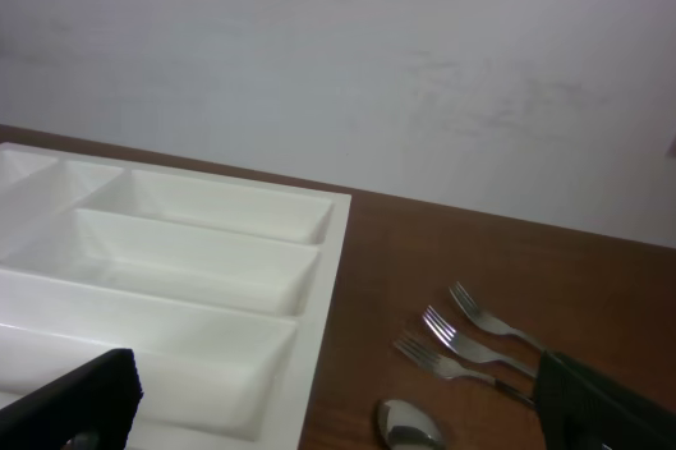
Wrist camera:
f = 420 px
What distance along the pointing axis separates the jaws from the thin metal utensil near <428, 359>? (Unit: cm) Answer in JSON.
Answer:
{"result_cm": 19.0}
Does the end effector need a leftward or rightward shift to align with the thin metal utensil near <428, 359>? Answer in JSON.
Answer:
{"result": "right"}
